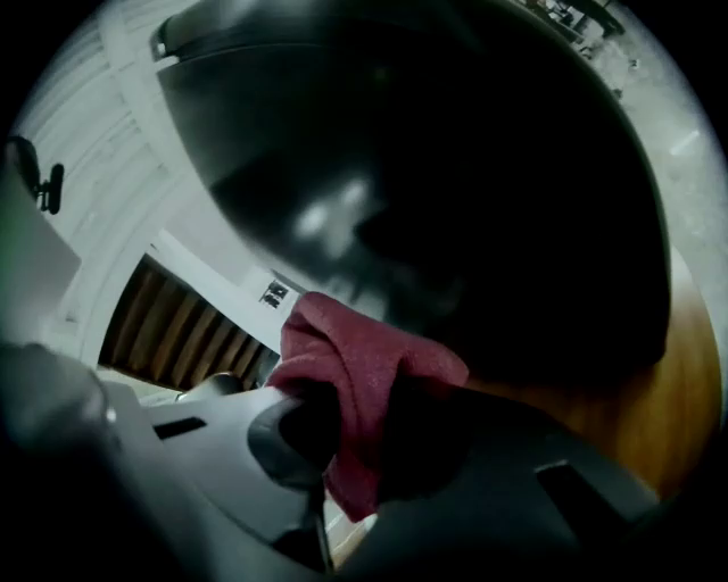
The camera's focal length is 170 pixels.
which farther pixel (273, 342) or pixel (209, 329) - pixel (209, 329)
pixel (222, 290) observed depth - 0.96 metres
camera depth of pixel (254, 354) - 2.20 metres
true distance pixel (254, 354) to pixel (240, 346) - 0.29 metres
